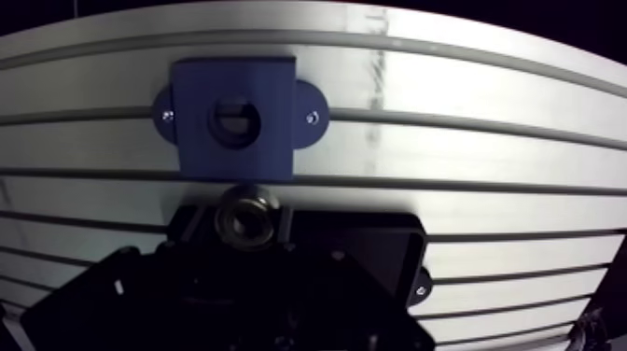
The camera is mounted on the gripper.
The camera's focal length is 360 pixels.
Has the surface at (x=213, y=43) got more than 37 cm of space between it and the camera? No.
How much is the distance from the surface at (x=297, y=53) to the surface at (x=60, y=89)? 18.4 cm.
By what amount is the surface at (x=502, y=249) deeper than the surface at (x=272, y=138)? 7.7 cm.
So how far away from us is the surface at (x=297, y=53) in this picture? 21.6 cm.
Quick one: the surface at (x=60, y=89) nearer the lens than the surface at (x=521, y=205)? Yes.
